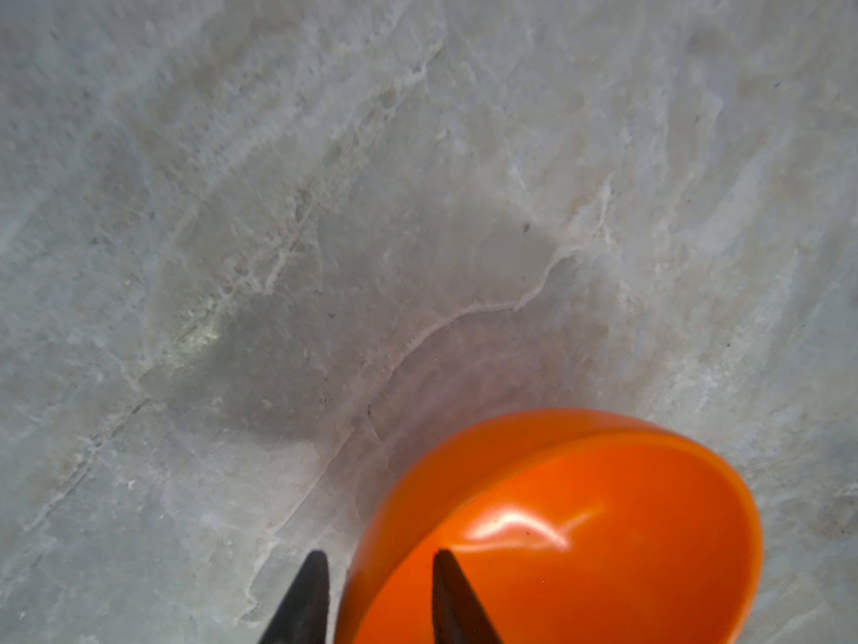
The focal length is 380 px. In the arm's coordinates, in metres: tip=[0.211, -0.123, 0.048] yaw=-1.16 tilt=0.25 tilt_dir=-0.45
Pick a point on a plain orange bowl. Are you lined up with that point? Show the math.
Plain orange bowl: at (596, 521)
Spot straight below the gripper: (353, 471)
Offset right in the picture ≈ 0.074 m
Offset up in the picture ≈ -0.009 m
Picture right, in the arm's axes = (cos(yaw), sin(yaw)) = (cos(-1.16), sin(-1.16)) = (0.399, -0.917)
Picture up, in the arm's axes = (-sin(yaw), cos(yaw)) = (0.917, 0.399)
Move = offset right · picture right + offset up · picture up = 0.074 · (0.399, -0.917) + (-0.009) · (0.917, 0.399) = (0.021, -0.071) m
Target = tip + move = (0.211, -0.123) + (0.021, -0.071) = (0.232, -0.194) m
Distance to move = √(0.021² + (-0.071)²) = 0.074 m
Lined up (within 0.02 m)? 0.074 ≥ 0.02, so no
